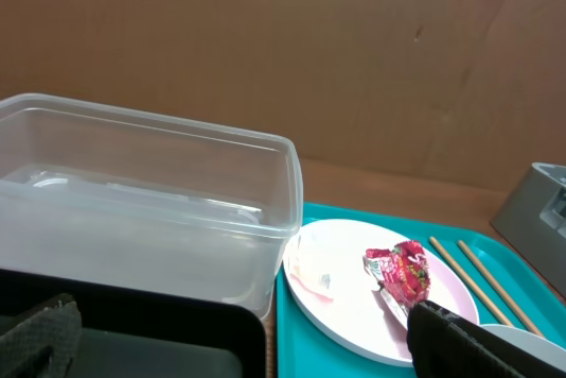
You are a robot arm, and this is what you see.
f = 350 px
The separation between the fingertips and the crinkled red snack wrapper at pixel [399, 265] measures 29 cm.
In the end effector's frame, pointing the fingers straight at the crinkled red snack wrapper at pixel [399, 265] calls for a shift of 15 cm to the right and 14 cm down.
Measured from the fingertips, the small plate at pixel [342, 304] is 25 cm away.
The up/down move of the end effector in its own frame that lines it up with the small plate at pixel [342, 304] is 16 cm down.
